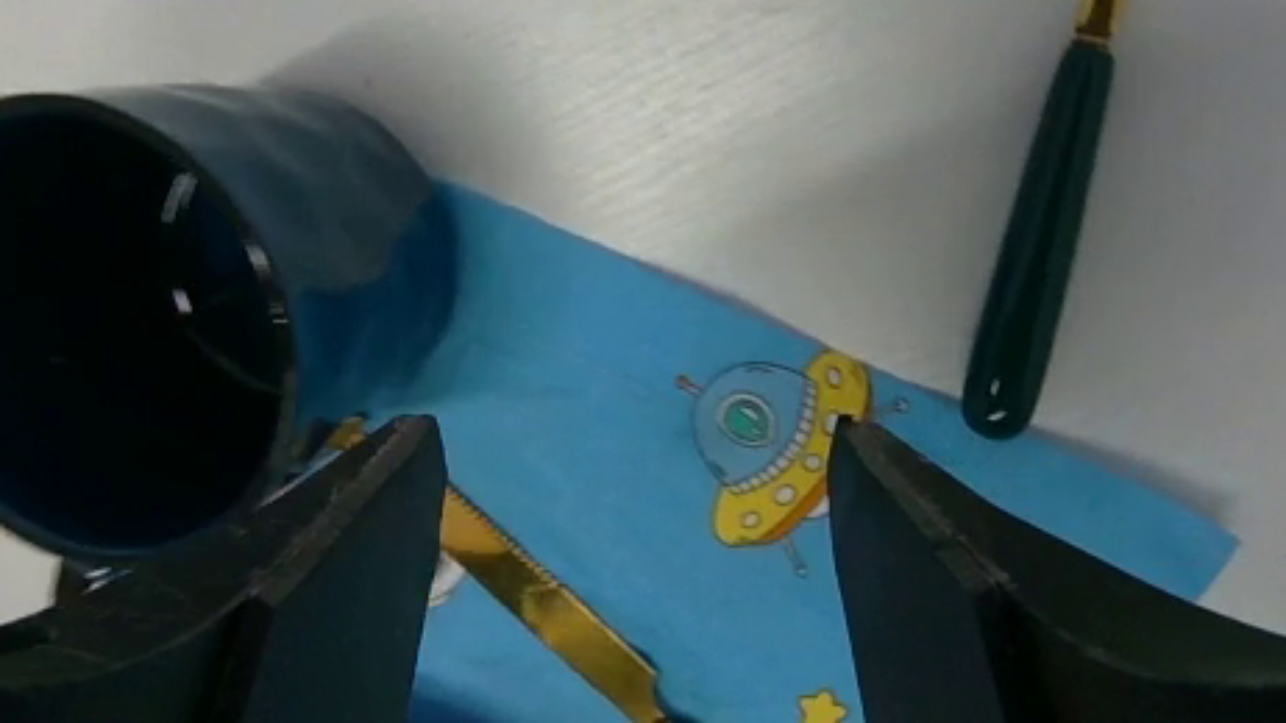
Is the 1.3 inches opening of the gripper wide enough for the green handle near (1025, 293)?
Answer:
Yes
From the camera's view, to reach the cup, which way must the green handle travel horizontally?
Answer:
Left
